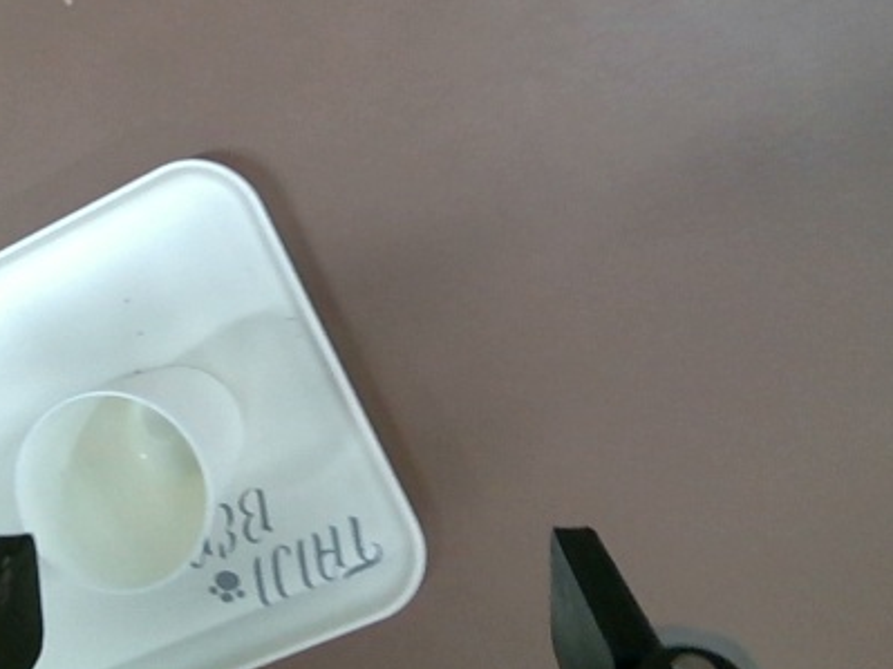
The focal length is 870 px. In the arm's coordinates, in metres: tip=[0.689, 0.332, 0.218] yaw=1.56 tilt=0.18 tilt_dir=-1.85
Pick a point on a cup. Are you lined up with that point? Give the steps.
Cup: at (126, 464)
Going straight down, the gripper lands at: (408, 332)
Offset right in the picture ≈ -0.123 m
Offset up in the picture ≈ -0.057 m
Picture right, in the arm's axes = (cos(yaw), sin(yaw)) = (cos(1.56), sin(1.56)) = (0.011, 1.000)
Picture up, in the arm's axes = (-sin(yaw), cos(yaw)) = (-1.000, 0.011)
Move = offset right × picture right + offset up × picture up = -0.123 × (0.011, 1.000) + (-0.057) × (-1.000, 0.011) = (0.056, -0.124) m
Goal = tip + move = (0.689, 0.332) + (0.056, -0.124) = (0.745, 0.208) m
Distance to move = √(0.056² + (-0.124)²) = 0.136 m
Lined up (within 0.02 m)? 0.136 ≥ 0.02, so no
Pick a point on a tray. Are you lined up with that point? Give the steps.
Tray: at (171, 271)
Going straight down, the gripper lands at: (408, 332)
Offset right in the picture ≈ -0.105 m
Offset up in the picture ≈ 0.027 m
Picture right, in the arm's axes = (cos(yaw), sin(yaw)) = (cos(1.56), sin(1.56)) = (0.011, 1.000)
Picture up, in the arm's axes = (-sin(yaw), cos(yaw)) = (-1.000, 0.011)
Move = offset right × picture right + offset up × picture up = -0.105 × (0.011, 1.000) + 0.027 × (-1.000, 0.011) = (-0.028, -0.105) m
Goal = tip + move = (0.689, 0.332) + (-0.028, -0.105) = (0.661, 0.227) m
Distance to move = √((-0.028)² + (-0.105)²) = 0.109 m
Lined up (within 0.02 m)? 0.109 ≥ 0.02, so no
